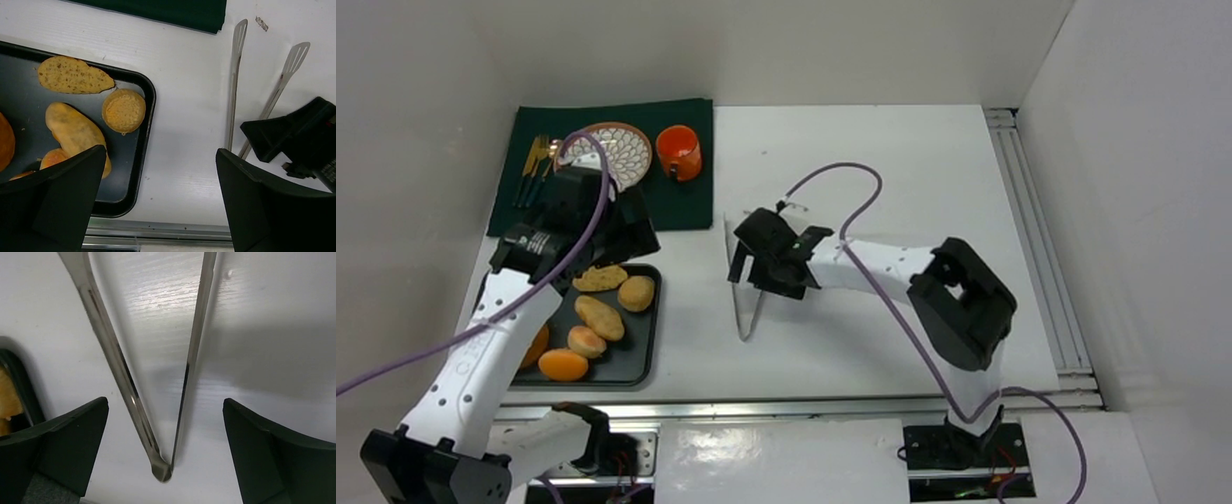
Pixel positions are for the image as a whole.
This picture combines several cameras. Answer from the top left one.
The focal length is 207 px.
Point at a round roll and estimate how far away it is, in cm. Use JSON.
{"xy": [124, 110], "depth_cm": 29.9}
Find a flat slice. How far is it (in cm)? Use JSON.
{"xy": [73, 76], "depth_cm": 28.9}
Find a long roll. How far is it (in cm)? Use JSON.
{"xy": [73, 131], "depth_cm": 28.9}
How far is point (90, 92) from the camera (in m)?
0.316
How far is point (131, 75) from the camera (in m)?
0.313
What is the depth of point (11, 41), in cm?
29.5
